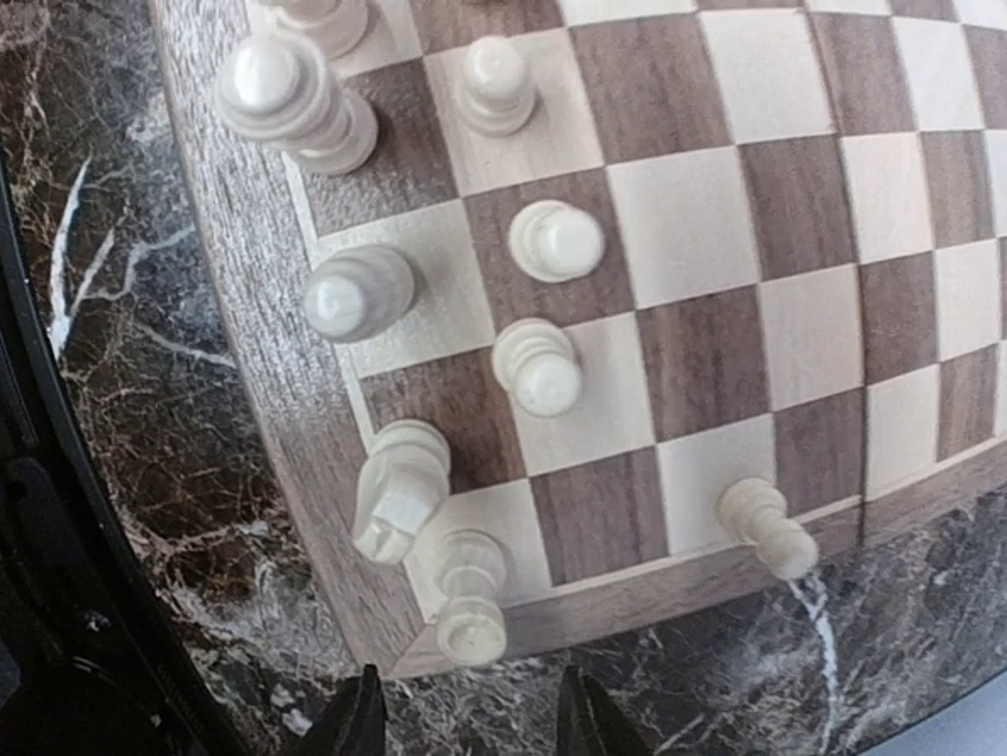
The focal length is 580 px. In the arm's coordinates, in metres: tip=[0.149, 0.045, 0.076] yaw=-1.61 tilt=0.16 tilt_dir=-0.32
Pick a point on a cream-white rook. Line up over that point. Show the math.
Cream-white rook: at (278, 94)
Spot straight below the gripper: (468, 663)
Offset right in the image ≈ -0.023 m
Offset up in the image ≈ 0.095 m
Image right, in the arm's axes = (cos(yaw), sin(yaw)) = (cos(-1.61), sin(-1.61)) = (-0.039, -0.999)
Image up, in the arm's axes = (-sin(yaw), cos(yaw)) = (0.999, -0.039)
Move = offset right * image right + offset up * image up = -0.023 * (-0.039, -0.999) + 0.095 * (0.999, -0.039) = (0.096, 0.019) m
Target = tip + move = (0.149, 0.045) + (0.096, 0.019) = (0.245, 0.064) m
Length of the move = sqrt(0.096^2 + 0.019^2) = 0.098 m
Lined up to begin with (within 0.02 m)? 0.098 >= 0.02, so no
